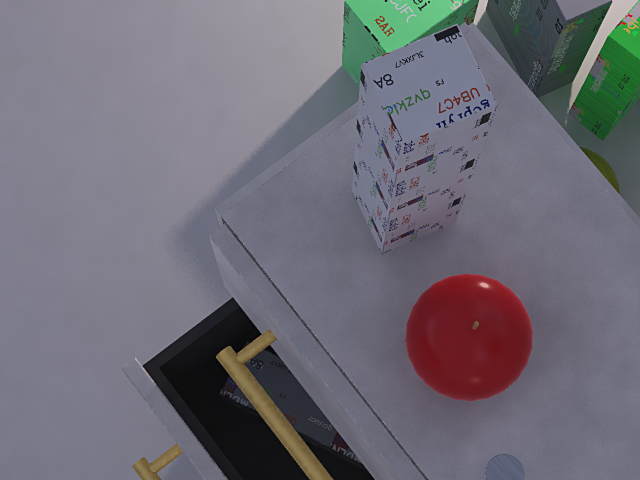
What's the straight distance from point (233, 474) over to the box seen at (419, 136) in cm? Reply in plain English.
Around 42.3 cm.

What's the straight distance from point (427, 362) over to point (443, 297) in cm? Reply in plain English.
Around 3.4 cm.

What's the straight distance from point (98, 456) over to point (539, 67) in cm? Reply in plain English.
Around 50.1 cm.

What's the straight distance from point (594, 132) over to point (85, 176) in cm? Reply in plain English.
Around 45.4 cm.

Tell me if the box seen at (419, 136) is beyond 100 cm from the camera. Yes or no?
No.

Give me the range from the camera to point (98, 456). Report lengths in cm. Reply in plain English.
Roughly 126.7 cm.

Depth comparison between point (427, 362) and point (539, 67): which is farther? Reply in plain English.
Point (539, 67) is further away.

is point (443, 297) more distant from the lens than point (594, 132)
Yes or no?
No.

